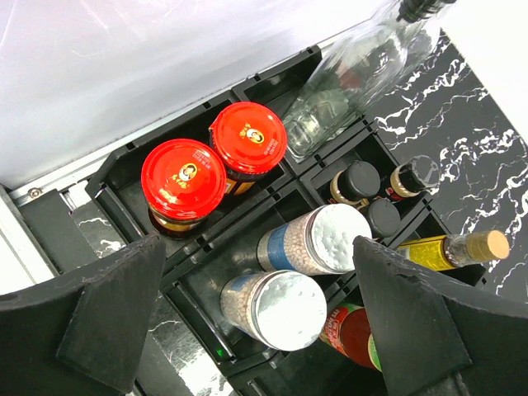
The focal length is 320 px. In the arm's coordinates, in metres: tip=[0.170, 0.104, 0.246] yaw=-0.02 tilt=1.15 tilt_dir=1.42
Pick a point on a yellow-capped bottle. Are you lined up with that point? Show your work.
Yellow-capped bottle: at (446, 252)
Going straight down, the gripper lands at: (202, 269)
Error right in the picture ≈ 0.246 m
Error up in the picture ≈ 0.020 m
Picture right, in the arm's axes = (cos(yaw), sin(yaw)) = (cos(-0.02), sin(-0.02)) = (1.000, -0.020)
Picture up, in the arm's axes = (-sin(yaw), cos(yaw)) = (0.020, 1.000)
Move = error right × picture right + error up × picture up = 0.246 × (1.000, -0.020) + 0.020 × (0.020, 1.000) = (0.246, 0.015) m
Target = tip + move = (0.170, 0.104) + (0.246, 0.015) = (0.416, 0.119) m
Length of the move = √(0.246² + 0.015²) = 0.246 m
Lined up (within 0.02 m)? 0.246 ≥ 0.02, so no
